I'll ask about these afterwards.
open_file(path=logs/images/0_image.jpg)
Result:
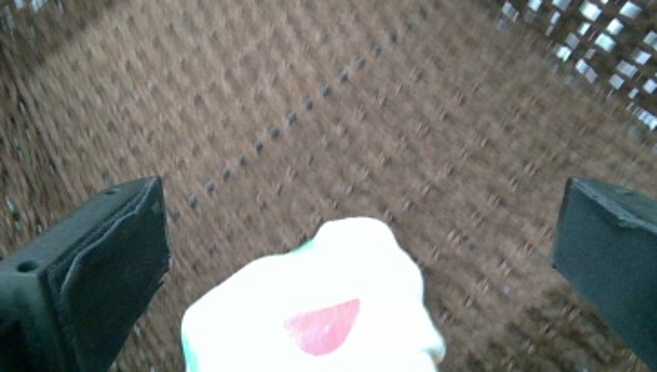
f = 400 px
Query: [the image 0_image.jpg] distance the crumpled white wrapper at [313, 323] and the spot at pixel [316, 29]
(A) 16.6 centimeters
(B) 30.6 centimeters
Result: A
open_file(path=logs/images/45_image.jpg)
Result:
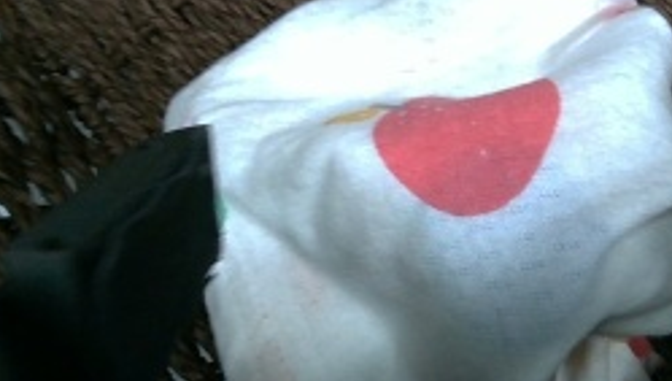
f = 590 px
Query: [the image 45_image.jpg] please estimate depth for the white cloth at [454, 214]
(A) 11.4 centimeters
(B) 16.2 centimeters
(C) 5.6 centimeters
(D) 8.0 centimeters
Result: D
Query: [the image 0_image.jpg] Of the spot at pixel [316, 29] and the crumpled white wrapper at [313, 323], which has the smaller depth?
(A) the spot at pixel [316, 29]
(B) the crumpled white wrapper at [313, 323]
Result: B
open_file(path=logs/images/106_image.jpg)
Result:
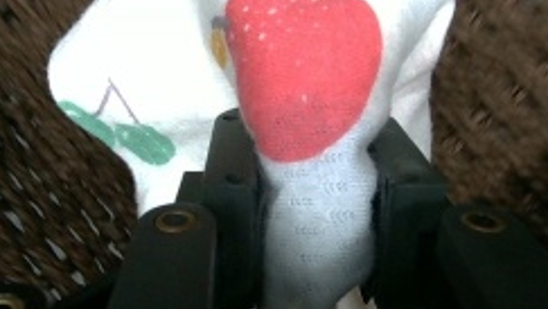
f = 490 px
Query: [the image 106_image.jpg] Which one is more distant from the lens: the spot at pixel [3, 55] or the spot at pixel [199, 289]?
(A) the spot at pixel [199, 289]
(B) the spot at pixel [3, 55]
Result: B
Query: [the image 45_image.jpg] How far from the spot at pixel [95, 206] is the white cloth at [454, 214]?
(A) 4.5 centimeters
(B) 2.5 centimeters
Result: A
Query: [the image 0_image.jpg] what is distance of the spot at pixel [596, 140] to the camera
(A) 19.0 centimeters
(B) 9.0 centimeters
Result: A
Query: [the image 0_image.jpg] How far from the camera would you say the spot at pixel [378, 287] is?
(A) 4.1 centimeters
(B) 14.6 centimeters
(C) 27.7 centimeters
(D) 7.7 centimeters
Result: B
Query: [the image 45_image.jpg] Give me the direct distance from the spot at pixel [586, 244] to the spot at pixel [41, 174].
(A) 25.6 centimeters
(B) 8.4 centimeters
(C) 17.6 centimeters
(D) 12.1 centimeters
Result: D
